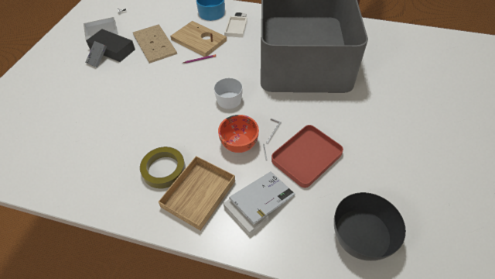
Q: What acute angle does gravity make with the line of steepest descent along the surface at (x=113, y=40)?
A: approximately 90 degrees
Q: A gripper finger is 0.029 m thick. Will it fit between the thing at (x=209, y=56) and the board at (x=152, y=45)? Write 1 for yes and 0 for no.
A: 1
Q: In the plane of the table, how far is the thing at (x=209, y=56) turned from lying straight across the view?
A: approximately 18 degrees
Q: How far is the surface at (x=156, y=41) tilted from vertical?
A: approximately 89 degrees
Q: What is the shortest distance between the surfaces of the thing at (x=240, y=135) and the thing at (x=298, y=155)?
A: approximately 0.050 m
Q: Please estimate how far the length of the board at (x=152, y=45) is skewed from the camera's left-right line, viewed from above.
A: approximately 62 degrees
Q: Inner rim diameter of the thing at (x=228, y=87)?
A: approximately 0.078 m
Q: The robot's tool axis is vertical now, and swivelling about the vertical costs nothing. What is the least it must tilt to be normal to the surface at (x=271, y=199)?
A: approximately 12 degrees
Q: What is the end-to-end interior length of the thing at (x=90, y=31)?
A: approximately 0.098 m
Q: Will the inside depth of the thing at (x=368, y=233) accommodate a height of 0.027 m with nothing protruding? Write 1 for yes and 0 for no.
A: 1
